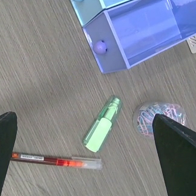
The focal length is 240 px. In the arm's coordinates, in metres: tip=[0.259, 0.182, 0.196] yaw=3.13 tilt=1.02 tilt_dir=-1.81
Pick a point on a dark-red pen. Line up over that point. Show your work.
Dark-red pen: at (57, 160)
Going straight down, the gripper lands at: (39, 116)
Gap right in the picture ≈ 0.026 m
Gap up in the picture ≈ -0.059 m
Picture right, in the arm's axes = (cos(yaw), sin(yaw)) = (cos(3.13), sin(3.13)) = (-1.000, 0.012)
Picture up, in the arm's axes = (-sin(yaw), cos(yaw)) = (-0.012, -1.000)
Move = gap right × picture right + gap up × picture up = 0.026 × (-1.000, 0.012) + (-0.059) × (-0.012, -1.000) = (-0.025, 0.059) m
New position = tip + move = (0.259, 0.182) + (-0.025, 0.059) = (0.234, 0.241) m
Length of the move = √((-0.025)² + 0.059²) = 0.064 m
Lined up to begin with (within 0.02 m)? 0.064 ≥ 0.02, so no
